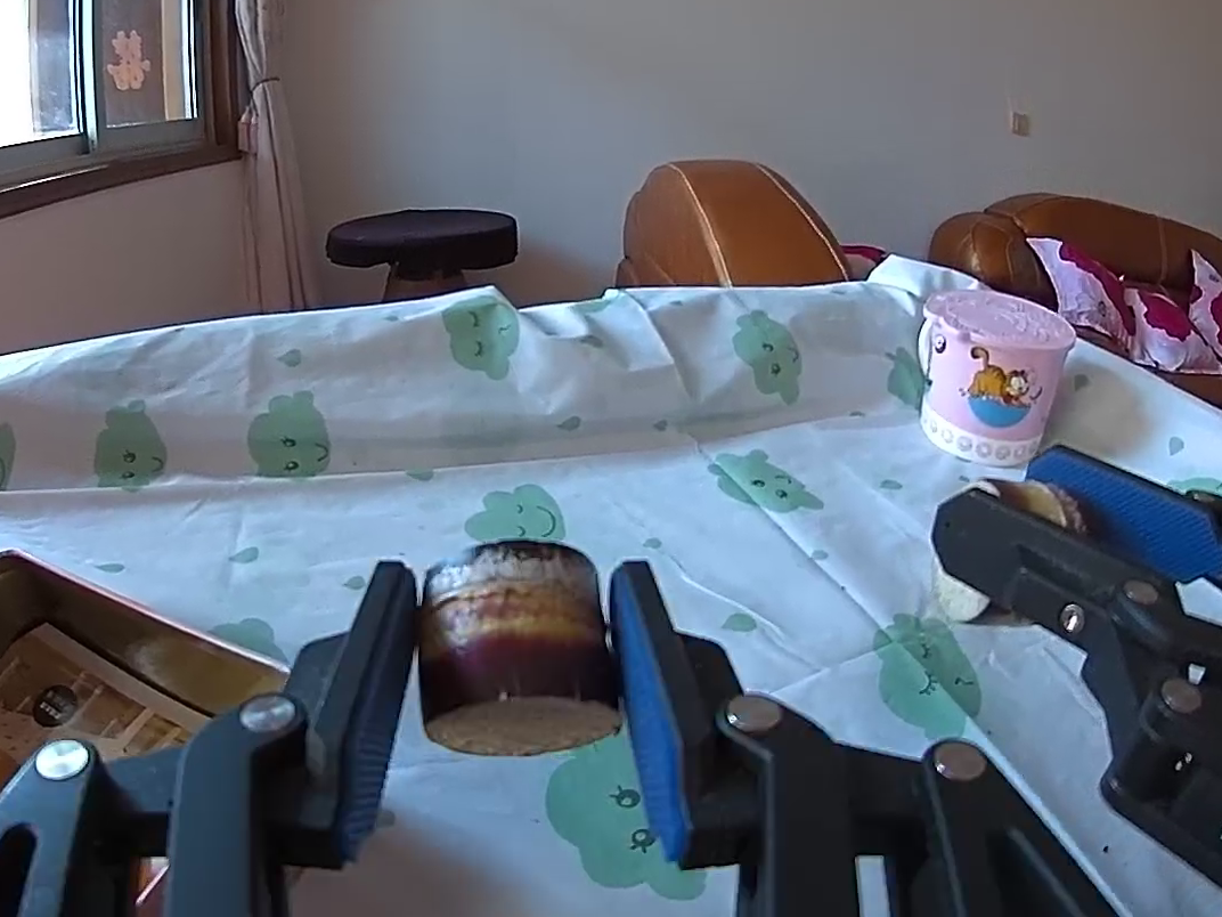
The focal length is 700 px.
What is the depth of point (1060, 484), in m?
0.128
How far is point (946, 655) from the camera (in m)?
0.211
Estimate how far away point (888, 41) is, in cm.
203.9
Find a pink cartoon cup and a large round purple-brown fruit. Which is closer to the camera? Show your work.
Pink cartoon cup: pixel (990, 352), depth ≈ 32.3 cm
Large round purple-brown fruit: pixel (515, 667), depth ≈ 10.0 cm
Comparison: 10.0 < 32.3
Closer: large round purple-brown fruit
